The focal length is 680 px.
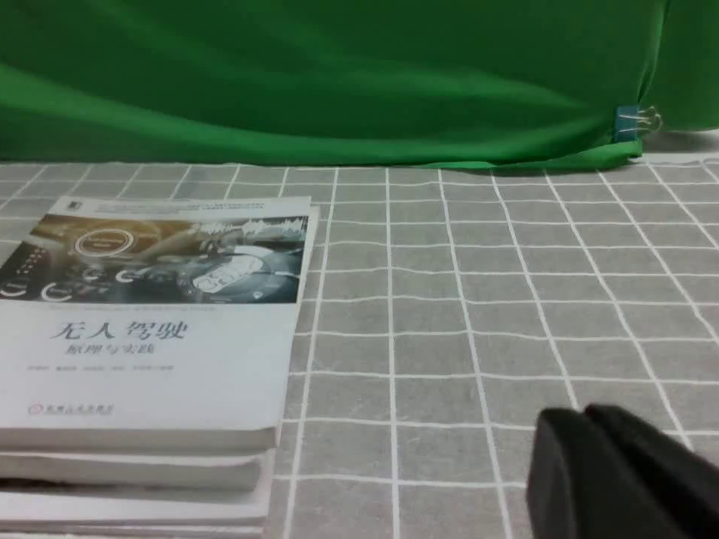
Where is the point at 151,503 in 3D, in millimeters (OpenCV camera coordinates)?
(-97, 109, 312)

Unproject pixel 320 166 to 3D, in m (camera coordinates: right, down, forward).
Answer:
(-0.038, -0.101, 0.669)

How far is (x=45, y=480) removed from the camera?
0.320 meters

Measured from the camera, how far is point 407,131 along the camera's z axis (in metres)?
0.668

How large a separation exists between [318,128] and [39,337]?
1.214ft

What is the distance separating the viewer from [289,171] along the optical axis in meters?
0.662

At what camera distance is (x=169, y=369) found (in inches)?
13.97

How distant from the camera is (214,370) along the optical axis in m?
0.355

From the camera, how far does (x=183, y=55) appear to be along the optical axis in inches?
24.91

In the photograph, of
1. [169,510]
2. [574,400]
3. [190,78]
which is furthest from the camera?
[190,78]

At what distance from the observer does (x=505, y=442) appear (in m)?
0.354

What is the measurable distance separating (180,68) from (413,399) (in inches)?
16.48

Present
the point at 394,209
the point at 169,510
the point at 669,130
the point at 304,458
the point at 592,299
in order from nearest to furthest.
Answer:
the point at 169,510 → the point at 304,458 → the point at 592,299 → the point at 394,209 → the point at 669,130

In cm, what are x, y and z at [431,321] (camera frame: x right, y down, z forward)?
(4.7, 3.4, 44.7)

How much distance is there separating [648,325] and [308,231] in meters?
0.237

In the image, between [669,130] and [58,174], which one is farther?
[669,130]

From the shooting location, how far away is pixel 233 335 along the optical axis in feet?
1.255

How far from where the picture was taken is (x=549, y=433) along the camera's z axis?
0.309ft

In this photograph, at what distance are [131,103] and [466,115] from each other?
32.6cm

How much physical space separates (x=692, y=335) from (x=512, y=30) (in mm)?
322

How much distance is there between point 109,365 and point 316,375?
116 mm

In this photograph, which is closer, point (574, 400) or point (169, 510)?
point (169, 510)

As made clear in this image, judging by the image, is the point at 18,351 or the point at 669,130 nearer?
the point at 18,351
